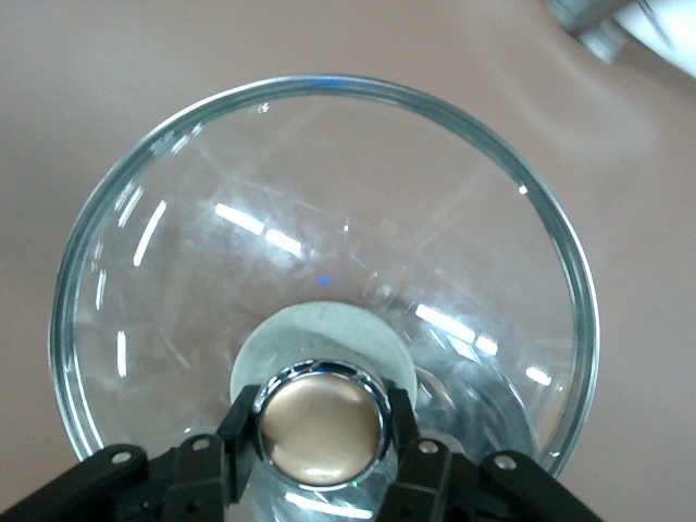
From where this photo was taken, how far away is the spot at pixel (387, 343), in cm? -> 15.8
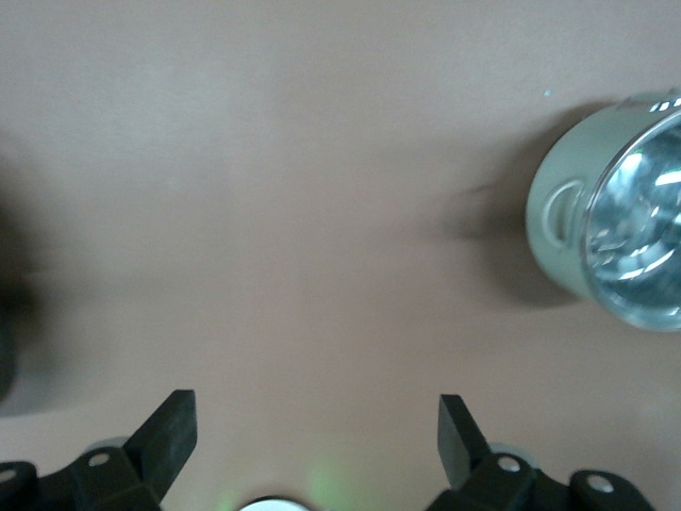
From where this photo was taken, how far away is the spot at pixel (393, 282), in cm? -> 55.9
